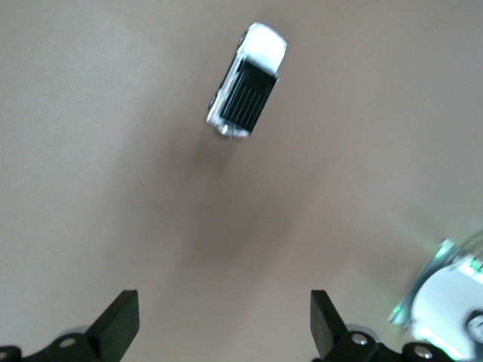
The real-world width of the toy car at column 237, row 105 is close to 5.6 cm.
